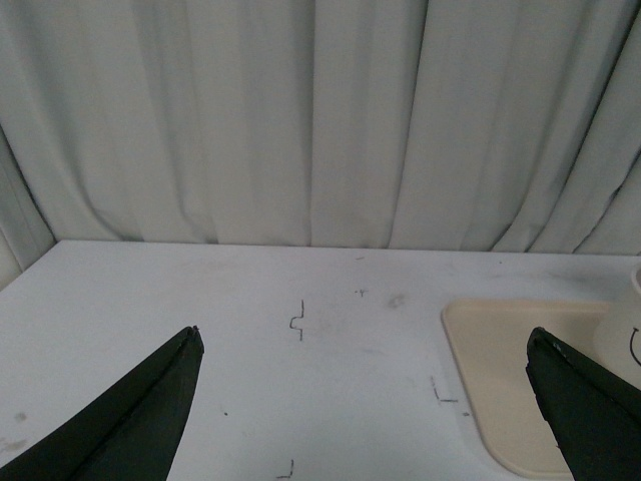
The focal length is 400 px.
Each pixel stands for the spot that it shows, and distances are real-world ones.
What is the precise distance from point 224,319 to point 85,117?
1.012 feet

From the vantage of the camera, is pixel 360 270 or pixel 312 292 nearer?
pixel 312 292

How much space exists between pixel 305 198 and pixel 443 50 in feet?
0.82

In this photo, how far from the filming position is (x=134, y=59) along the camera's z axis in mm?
447

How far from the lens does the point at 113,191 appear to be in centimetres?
56.4

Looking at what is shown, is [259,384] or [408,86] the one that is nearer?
[259,384]

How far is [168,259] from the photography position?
1.922 ft

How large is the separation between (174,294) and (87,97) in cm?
26.3

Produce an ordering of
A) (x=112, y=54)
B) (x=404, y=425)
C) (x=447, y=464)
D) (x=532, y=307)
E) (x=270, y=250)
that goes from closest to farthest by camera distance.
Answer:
(x=447, y=464), (x=404, y=425), (x=112, y=54), (x=532, y=307), (x=270, y=250)

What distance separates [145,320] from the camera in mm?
474

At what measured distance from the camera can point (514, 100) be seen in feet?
1.58

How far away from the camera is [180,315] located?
48.3 centimetres

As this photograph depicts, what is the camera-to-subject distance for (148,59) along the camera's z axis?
45.0cm

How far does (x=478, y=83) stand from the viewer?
0.46 metres

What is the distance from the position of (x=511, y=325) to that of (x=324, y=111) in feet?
1.12

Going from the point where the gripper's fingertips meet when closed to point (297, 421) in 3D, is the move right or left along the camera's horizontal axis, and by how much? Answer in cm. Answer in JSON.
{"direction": "left", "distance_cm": 2.9}

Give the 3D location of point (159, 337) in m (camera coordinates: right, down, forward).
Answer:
(-0.182, 0.103, 0.452)

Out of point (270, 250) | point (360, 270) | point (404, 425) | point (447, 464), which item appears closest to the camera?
point (447, 464)

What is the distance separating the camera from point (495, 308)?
0.50 metres

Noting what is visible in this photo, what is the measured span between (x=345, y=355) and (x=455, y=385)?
0.379ft

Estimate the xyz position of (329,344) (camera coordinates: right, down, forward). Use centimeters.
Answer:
(1.0, 10.9, 44.6)

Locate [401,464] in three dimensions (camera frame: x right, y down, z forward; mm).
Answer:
(67, 181, 329)

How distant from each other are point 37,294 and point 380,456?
0.47m

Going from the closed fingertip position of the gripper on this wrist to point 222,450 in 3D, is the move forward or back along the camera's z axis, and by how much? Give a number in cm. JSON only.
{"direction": "forward", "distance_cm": 23.6}

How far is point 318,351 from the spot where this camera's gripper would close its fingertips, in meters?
0.35

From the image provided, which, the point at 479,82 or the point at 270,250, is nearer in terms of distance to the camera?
the point at 479,82

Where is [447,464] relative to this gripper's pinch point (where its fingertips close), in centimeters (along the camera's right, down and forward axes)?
(9.7, 16.0, 22.8)
